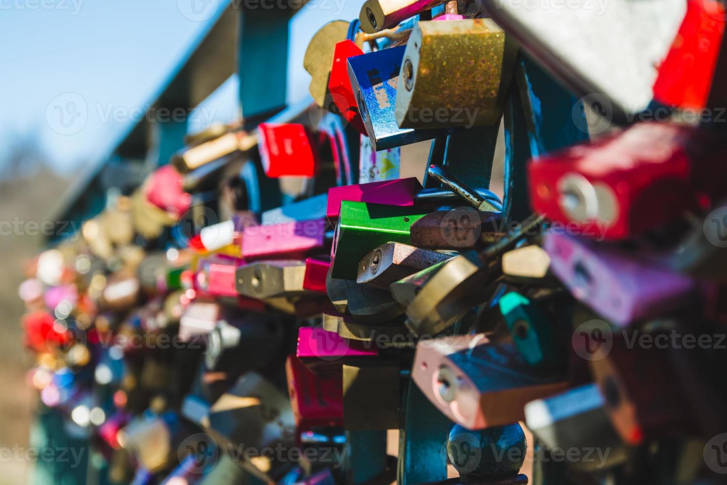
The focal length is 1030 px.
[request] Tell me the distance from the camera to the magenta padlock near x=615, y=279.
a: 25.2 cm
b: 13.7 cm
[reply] a: 25.2 cm
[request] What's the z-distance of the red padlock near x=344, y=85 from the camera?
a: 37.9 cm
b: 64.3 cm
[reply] a: 37.9 cm
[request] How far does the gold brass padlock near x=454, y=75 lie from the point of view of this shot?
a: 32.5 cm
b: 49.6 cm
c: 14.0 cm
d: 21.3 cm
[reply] a: 32.5 cm
